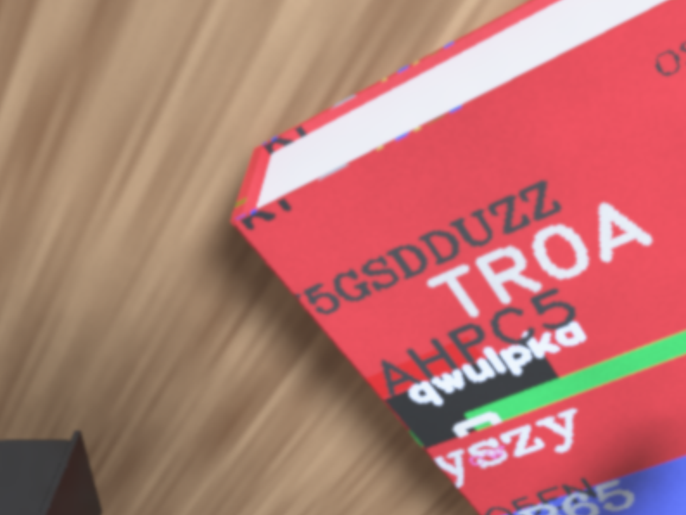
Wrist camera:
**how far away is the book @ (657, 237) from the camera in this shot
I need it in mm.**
114 mm

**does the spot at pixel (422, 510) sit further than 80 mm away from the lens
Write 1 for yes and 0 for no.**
1

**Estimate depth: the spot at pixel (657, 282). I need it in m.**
0.119 m

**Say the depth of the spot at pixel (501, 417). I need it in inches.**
5.5 in

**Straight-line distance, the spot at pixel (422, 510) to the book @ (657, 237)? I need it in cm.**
10.4 cm

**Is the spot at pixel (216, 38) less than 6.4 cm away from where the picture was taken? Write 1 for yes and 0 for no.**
0

